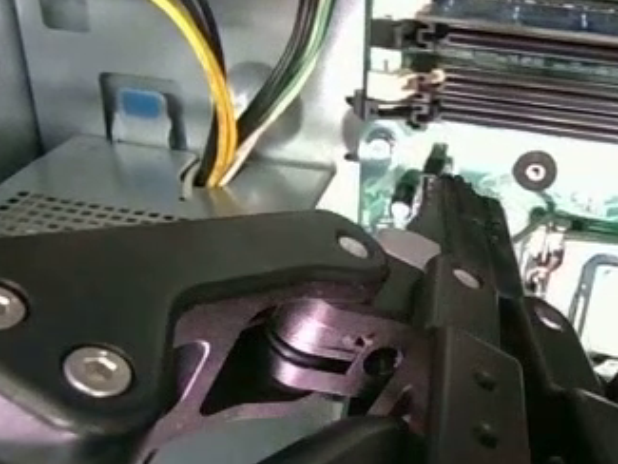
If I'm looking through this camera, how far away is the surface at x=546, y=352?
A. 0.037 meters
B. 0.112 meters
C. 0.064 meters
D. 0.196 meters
B.
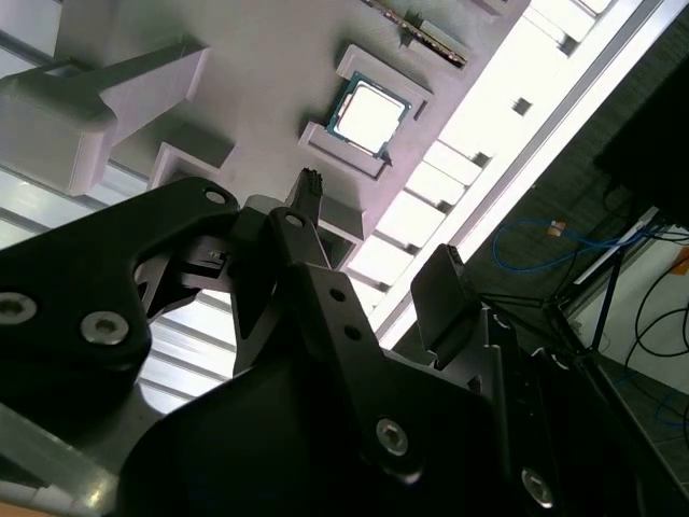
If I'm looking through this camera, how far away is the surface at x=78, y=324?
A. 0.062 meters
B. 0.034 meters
A.
